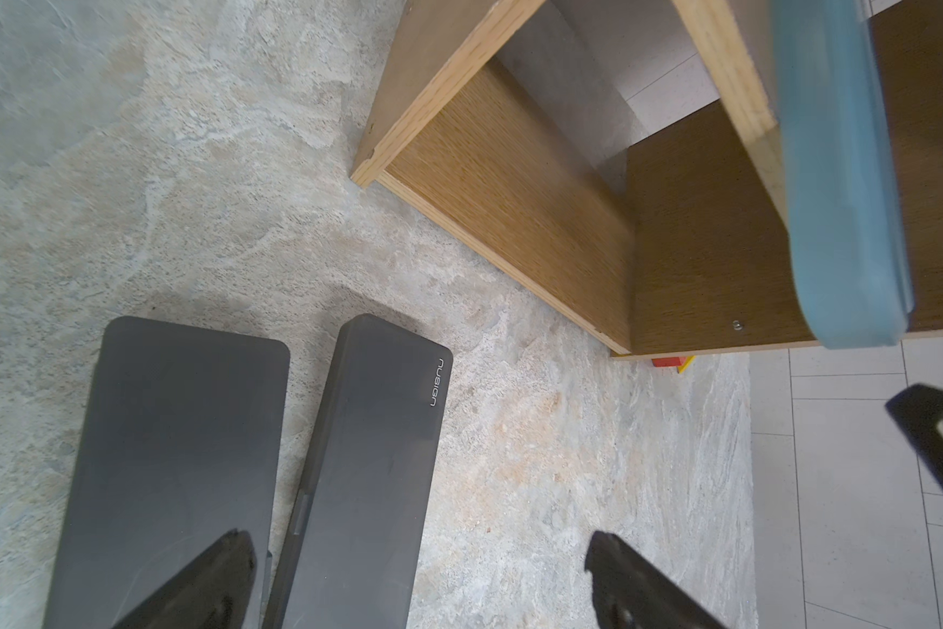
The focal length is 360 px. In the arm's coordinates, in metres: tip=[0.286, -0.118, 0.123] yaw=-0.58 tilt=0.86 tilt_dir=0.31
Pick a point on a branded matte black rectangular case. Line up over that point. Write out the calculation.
Branded matte black rectangular case: at (344, 579)
Where the gripper would land: (296, 476)
Error right in the image ≈ 0.021 m
Error up in the image ≈ -0.045 m
Image right, in the arm's axes = (cos(yaw), sin(yaw)) = (cos(-0.58), sin(-0.58)) = (0.836, -0.548)
Image up, in the arm's axes = (-sin(yaw), cos(yaw)) = (0.548, 0.836)
Move = error right × image right + error up × image up = 0.021 × (0.836, -0.548) + (-0.045) × (0.548, 0.836) = (-0.007, -0.049) m
Goal = tip + move = (0.286, -0.118) + (-0.007, -0.049) = (0.279, -0.167) m
Length of the move = √((-0.007)² + (-0.049)²) = 0.049 m
Already lined up (within 0.02 m)? 0.049 ≥ 0.02, so no
